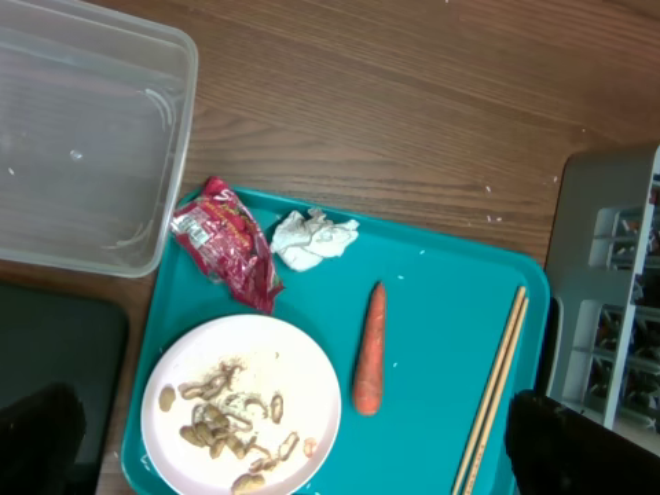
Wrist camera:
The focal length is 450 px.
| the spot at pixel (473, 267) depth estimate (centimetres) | 49.9 |
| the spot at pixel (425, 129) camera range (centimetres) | 48.6 |
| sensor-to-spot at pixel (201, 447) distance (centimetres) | 41.2 |
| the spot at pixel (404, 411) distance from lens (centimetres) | 47.7 |
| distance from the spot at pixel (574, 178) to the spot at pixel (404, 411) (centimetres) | 32.0 |
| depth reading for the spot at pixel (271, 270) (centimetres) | 41.8 |
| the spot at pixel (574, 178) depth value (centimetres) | 51.9 |
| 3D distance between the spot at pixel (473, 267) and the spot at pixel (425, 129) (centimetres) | 15.7 |
